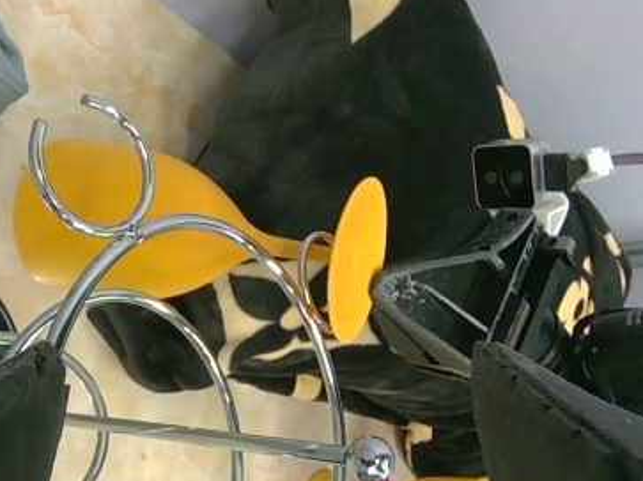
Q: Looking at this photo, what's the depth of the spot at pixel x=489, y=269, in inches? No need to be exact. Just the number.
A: 15
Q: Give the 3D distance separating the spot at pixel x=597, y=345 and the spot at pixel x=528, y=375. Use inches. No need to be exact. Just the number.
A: 13
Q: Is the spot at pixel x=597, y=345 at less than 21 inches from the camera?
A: Yes.
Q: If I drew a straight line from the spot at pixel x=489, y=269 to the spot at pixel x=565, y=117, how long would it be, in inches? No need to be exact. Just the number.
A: 16
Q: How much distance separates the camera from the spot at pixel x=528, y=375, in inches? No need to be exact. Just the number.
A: 5
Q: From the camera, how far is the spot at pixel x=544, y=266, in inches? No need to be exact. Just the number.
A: 16
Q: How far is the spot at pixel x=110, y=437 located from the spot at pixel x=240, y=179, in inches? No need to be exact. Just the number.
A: 8
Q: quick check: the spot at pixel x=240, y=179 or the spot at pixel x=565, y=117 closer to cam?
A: spot at pixel x=240, y=179
